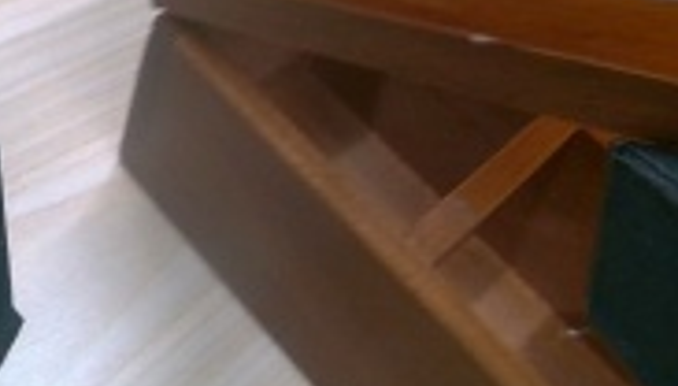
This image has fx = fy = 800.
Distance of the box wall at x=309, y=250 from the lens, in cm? It's about 16.5 centimeters away.
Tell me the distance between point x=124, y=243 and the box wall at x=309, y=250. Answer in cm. About 4.7 centimeters, straight-line.
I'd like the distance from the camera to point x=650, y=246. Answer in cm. I'd say 9.1 centimeters.
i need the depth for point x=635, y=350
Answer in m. Approximately 0.094 meters.
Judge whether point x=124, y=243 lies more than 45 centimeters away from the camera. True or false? false
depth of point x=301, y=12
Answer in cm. I'd estimate 14.0 centimeters.
